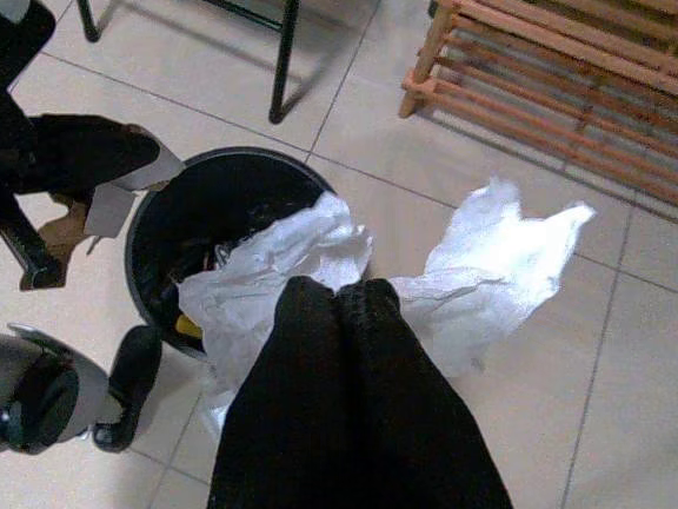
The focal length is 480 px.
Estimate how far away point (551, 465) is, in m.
0.681
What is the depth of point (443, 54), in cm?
85.8
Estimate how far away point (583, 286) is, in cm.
75.3
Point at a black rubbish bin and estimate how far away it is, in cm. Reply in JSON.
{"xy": [232, 192], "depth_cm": 61.5}
